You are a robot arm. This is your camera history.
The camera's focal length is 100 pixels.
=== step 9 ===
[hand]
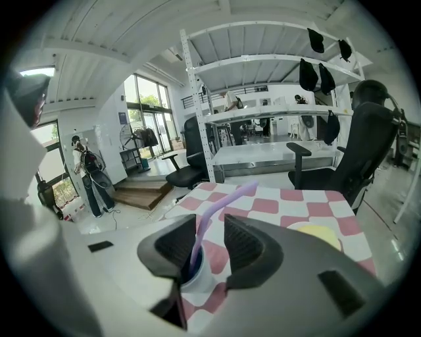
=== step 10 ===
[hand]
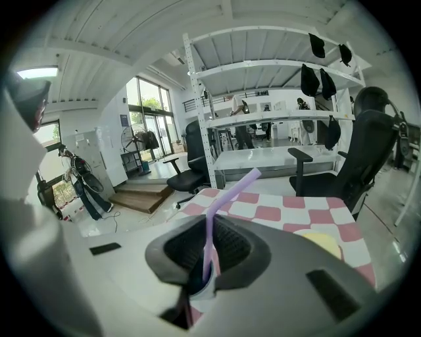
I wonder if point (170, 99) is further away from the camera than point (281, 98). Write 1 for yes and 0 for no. 1
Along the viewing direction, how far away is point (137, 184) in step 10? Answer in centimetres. about 207 cm
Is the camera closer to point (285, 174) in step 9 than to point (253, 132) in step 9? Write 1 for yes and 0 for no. 1
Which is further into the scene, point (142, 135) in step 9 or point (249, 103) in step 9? point (249, 103) in step 9
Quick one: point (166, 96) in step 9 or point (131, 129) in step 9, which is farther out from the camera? point (166, 96) in step 9
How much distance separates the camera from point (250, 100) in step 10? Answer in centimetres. about 496 cm
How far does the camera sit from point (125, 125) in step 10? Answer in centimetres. about 264 cm
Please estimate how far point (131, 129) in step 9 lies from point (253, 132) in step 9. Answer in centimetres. about 520 cm
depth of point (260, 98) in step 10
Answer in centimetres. about 472 cm
